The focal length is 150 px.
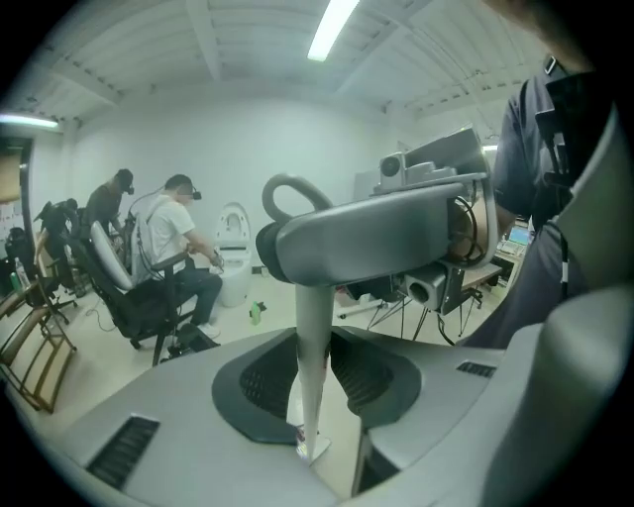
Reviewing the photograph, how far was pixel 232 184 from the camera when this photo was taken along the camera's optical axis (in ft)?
5.451

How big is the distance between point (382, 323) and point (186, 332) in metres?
1.576

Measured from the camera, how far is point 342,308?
1.416m

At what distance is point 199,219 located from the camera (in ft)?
5.403

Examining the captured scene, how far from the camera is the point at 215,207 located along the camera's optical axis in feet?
5.494

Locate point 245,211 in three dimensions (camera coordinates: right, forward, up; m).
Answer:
(-0.761, 1.588, 0.414)

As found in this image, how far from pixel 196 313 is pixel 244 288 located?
555 mm

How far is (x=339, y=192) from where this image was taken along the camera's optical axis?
81.58 inches

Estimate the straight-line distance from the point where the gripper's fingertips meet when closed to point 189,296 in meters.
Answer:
1.130

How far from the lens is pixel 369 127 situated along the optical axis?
6.261 feet

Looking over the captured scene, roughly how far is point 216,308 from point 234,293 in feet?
0.899

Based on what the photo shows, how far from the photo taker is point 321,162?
1894mm

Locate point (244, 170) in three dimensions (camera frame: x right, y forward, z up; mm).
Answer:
(-851, 1656, 966)

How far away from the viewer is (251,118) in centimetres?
146.9

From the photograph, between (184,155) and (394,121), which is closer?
(184,155)

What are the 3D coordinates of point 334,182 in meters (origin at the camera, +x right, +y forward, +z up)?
(0.315, 2.016, 0.931)

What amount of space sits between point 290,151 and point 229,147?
2.582 feet

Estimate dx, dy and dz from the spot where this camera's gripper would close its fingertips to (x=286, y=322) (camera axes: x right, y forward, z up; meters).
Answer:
(-0.243, 1.172, -0.636)

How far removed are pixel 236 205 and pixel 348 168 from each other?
161.4 centimetres

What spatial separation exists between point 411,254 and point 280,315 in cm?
150.1

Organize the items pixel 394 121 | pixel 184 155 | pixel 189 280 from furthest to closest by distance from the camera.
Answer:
pixel 394 121, pixel 184 155, pixel 189 280

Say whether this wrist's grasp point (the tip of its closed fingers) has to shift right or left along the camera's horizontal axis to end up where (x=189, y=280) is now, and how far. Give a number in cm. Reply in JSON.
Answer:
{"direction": "left", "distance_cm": 84.0}

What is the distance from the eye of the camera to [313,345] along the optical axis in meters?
0.096

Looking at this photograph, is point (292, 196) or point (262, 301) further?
point (292, 196)

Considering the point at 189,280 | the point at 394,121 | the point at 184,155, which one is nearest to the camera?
the point at 189,280

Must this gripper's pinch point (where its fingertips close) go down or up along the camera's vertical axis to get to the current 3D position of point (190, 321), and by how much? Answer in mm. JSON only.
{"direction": "down", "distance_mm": 536}
